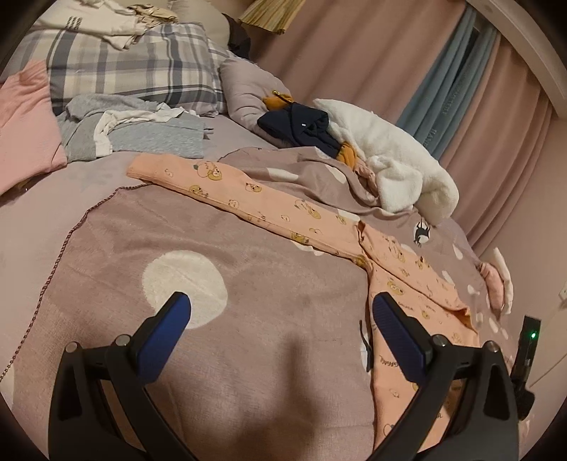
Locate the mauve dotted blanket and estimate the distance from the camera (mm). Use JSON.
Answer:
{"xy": [248, 319], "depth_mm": 144}

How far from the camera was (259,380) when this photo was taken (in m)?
0.111

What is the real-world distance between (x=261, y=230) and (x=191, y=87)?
415mm

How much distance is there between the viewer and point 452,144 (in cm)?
101.4

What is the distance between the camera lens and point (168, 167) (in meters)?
0.230

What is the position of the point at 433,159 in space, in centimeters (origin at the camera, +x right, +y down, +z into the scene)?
(48.1, -23.4, 55.3)

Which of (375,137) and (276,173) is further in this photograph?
(375,137)

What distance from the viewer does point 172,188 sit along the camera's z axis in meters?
0.215

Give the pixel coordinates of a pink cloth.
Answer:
[25,117]

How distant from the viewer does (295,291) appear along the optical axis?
0.623 ft

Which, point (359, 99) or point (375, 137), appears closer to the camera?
point (375, 137)

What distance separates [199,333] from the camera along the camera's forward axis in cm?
11.8

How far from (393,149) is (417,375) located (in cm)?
64.3

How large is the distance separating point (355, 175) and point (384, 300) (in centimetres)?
53.0

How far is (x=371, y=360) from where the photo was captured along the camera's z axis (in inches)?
6.41

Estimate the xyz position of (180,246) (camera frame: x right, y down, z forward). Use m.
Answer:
(-0.085, 0.012, 0.163)

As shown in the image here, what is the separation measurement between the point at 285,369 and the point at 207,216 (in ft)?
0.529

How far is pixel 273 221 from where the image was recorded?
258 mm

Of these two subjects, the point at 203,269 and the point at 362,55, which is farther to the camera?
the point at 362,55
